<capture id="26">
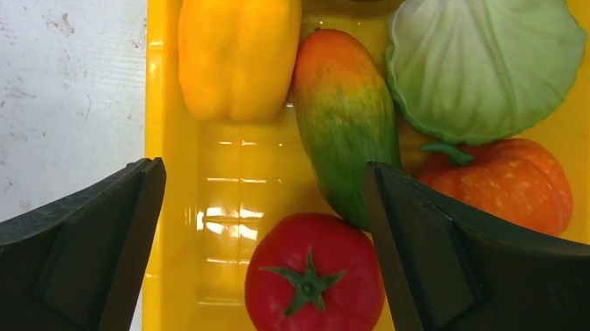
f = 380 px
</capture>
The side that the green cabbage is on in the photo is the right.
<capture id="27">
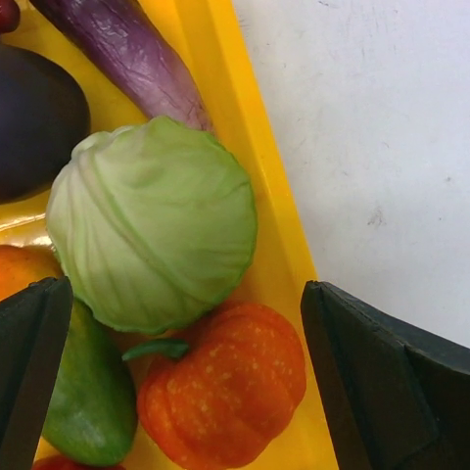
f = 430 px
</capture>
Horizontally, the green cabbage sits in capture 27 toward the left.
